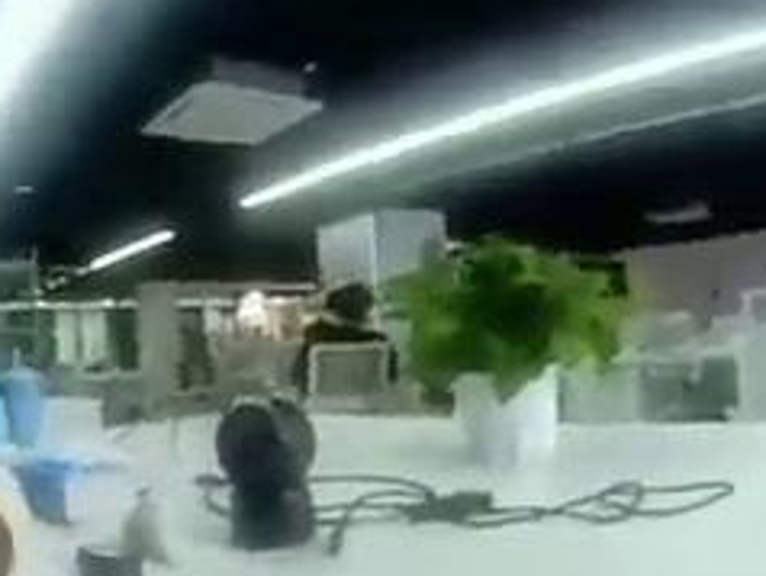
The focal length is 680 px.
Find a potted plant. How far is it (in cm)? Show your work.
Position in the image: (503, 313)
Edge pixels: (431, 388), (614, 292)
Apparent size = sqrt((614 - 431)^2 + (388 - 292)^2) = 207 px
Physical size ≈ 28.5 cm
Distance = focal length * physical size / apparent size = 680 * 28.5 / 207 = 93.6 cm
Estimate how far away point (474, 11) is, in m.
3.209
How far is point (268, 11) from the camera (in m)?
3.128
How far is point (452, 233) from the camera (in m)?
5.437
